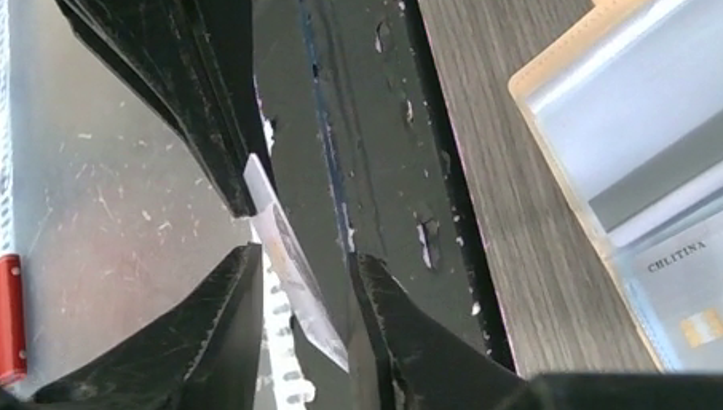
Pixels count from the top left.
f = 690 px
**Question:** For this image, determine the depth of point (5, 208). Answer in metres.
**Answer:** around 0.628 m

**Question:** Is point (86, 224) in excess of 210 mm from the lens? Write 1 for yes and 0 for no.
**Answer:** 1

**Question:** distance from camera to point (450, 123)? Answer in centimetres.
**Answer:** around 29.6 cm

